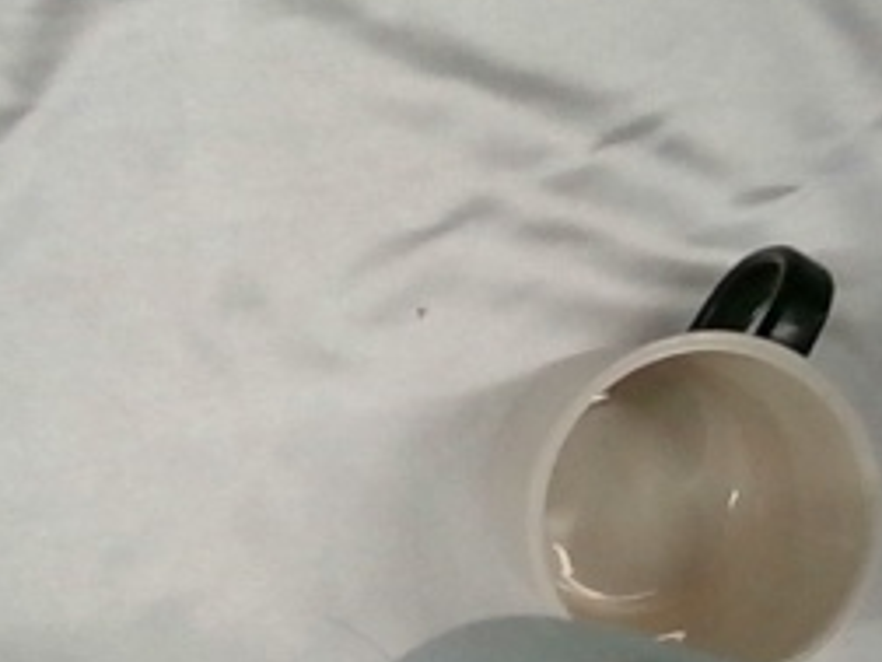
The real width of the black handle is roughly 2.7 centimetres.
The 3D distance between the black handle at column 778, row 292 and the cup at column 684, row 474 comes to 7.6 centimetres.
